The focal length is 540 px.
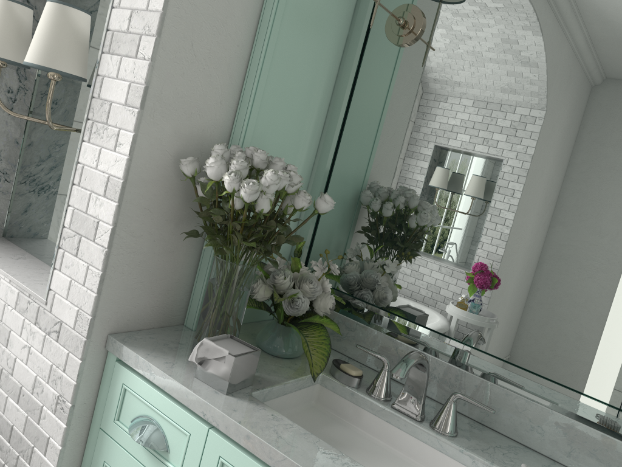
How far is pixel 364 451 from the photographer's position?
1532mm

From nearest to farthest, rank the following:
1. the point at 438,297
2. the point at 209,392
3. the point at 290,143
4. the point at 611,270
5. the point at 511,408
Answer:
the point at 209,392
the point at 611,270
the point at 511,408
the point at 438,297
the point at 290,143

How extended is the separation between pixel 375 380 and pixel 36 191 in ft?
4.80

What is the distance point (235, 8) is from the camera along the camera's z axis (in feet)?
5.41

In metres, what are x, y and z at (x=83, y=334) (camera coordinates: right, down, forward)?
(-0.65, 0.35, 1.54)

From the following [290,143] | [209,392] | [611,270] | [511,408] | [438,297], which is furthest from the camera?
[290,143]

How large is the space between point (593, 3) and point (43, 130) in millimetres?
1959

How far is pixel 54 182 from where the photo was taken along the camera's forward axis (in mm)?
2020

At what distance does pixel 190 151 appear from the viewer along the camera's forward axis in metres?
1.66

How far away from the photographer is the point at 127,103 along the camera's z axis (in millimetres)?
1503

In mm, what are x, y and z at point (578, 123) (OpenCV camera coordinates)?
(784, -257, 1577)

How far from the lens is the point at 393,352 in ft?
6.03

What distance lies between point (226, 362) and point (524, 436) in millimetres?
907

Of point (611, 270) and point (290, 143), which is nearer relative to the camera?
point (611, 270)

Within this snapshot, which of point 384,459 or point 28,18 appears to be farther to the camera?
point 28,18

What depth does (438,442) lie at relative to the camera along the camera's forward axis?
1503 millimetres

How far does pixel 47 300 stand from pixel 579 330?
1.58m

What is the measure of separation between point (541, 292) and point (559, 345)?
0.16m

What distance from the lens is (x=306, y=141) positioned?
2.01m

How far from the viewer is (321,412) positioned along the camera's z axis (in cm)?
170

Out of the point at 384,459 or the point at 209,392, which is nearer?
the point at 209,392

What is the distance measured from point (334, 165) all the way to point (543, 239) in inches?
31.2

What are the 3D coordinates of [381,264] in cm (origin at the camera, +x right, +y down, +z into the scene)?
(25, 19, 191)
